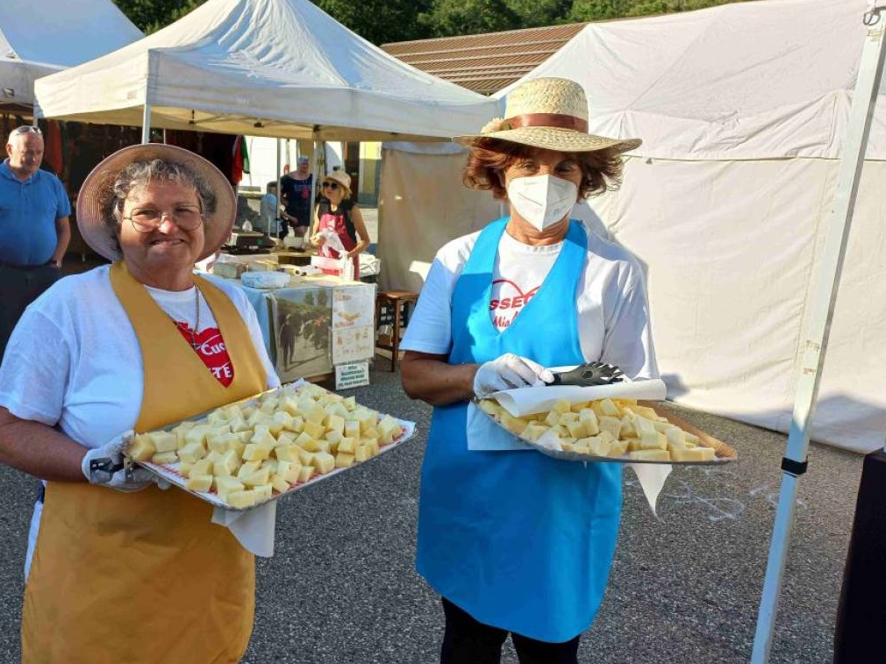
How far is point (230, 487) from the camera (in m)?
1.295
